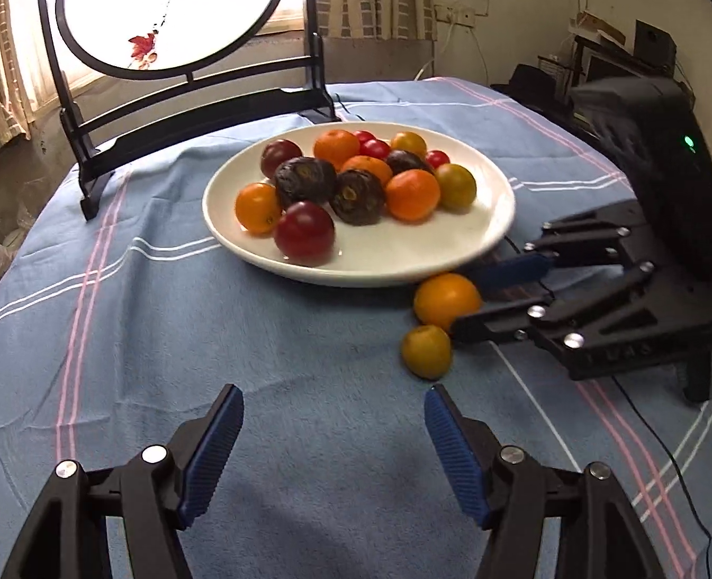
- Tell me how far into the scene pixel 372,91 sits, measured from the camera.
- ~56.8 centimetres
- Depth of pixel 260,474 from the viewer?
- ~12.8 centimetres
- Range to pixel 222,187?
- ~25.5 centimetres
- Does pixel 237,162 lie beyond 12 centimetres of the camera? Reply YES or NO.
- YES
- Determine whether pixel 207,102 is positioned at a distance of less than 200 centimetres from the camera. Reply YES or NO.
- YES
